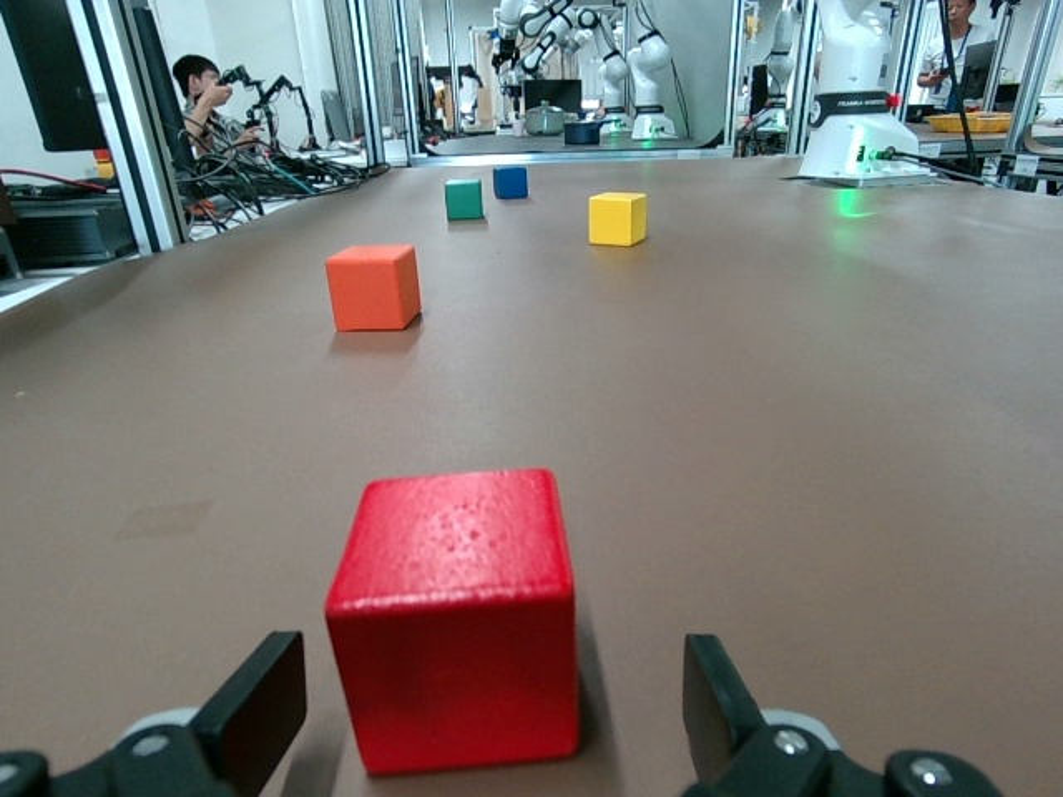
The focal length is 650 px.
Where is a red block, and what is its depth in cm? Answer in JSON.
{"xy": [452, 596], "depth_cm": 12.7}
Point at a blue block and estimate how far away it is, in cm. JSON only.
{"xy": [510, 178], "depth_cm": 110.8}
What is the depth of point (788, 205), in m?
0.93
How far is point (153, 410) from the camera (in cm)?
33.2
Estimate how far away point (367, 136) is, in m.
1.75
